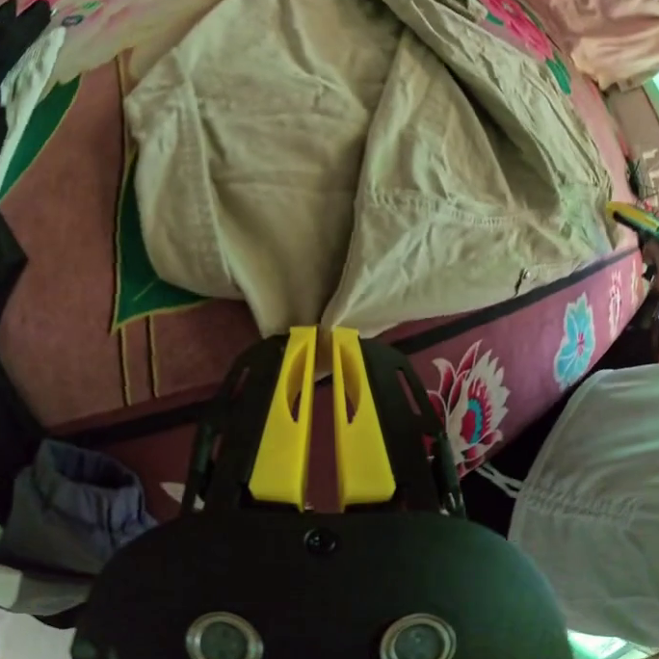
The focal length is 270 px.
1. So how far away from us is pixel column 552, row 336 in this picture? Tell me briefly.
Maybe 31.6cm.
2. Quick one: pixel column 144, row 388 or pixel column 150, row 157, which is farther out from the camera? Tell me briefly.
Probably pixel column 144, row 388.
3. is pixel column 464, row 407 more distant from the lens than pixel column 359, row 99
Yes
